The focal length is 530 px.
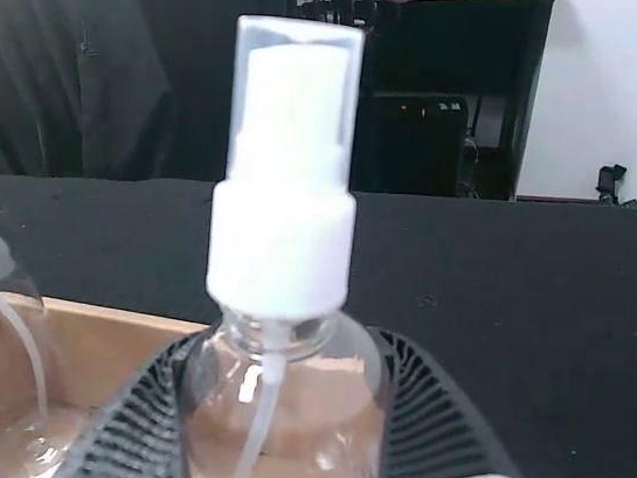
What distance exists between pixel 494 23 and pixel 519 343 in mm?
1260

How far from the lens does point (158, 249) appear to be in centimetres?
28.4

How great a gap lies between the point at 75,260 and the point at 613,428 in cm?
25.8

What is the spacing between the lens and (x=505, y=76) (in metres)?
1.36

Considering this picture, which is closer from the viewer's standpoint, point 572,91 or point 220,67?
point 220,67

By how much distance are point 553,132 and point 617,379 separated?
4.362ft

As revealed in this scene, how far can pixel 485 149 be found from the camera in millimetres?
1481

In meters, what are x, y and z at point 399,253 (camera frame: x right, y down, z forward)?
(0.042, 0.007, 0.272)

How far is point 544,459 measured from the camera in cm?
18.0

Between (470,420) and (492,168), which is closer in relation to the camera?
(470,420)

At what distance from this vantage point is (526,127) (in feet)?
4.62

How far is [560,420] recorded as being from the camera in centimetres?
19.2

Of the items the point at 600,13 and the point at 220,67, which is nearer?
the point at 220,67

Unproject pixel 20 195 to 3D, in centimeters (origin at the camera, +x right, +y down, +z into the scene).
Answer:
(-19.1, -2.8, 34.0)

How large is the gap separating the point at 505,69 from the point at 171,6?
104.8 centimetres

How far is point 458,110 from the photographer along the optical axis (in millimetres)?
1388

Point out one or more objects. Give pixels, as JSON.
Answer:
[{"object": "box", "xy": [102, 326]}]

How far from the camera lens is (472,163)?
1.51 m
